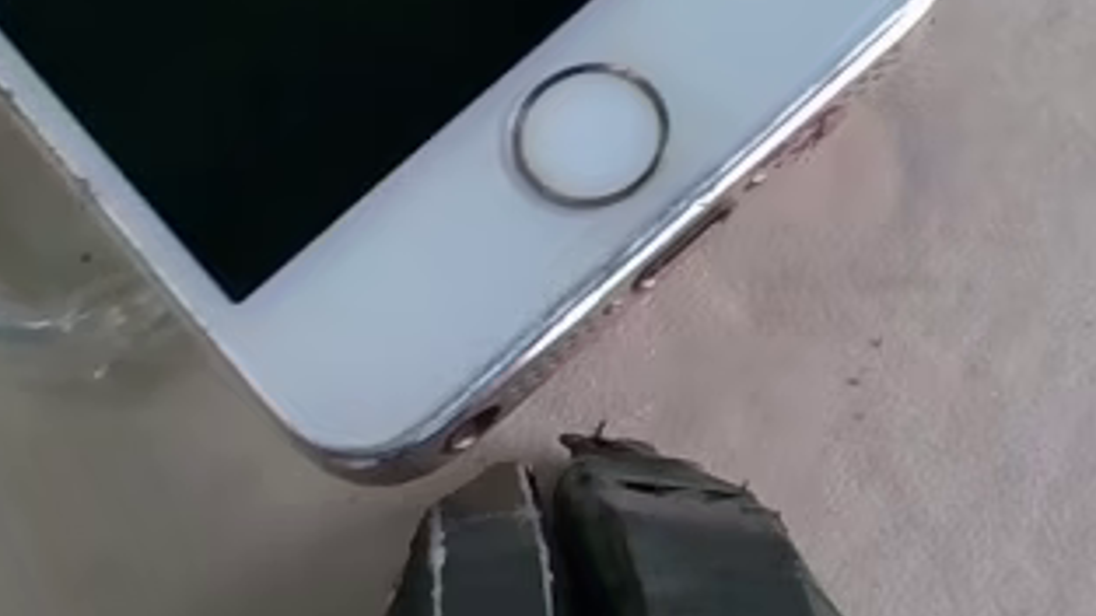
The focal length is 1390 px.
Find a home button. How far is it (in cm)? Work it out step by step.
Location: (590, 131)
Endpoints: (536, 189), (645, 80)
Size in pixels = √((645 - 536)² + (189 - 80)²) = 154 px
Actual size ≈ 1.0 cm
Depth = focal length · actual size / size in pixels = 1390 · 1.0 / 154 = 9.0 cm
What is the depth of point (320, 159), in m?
0.10
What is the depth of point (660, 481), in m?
0.09
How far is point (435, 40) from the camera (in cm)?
9.6
